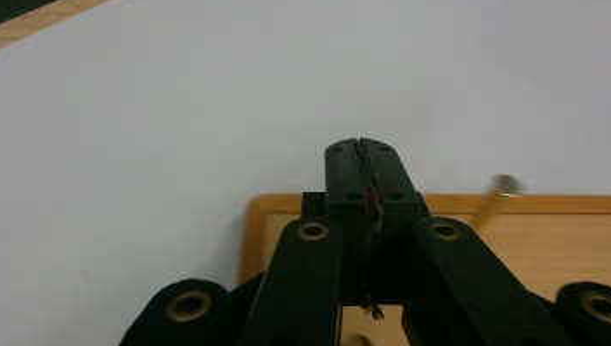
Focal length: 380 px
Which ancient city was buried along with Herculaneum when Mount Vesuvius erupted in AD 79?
Pompeii
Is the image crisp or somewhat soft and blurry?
Somewhat soft and blurry
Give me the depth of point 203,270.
16cm
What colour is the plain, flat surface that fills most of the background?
White or pale grey
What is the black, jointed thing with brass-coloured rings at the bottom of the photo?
It is a robotic gripper with its two fingers closed together.
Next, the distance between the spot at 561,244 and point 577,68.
13cm
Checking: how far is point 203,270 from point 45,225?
8cm
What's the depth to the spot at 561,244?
16cm
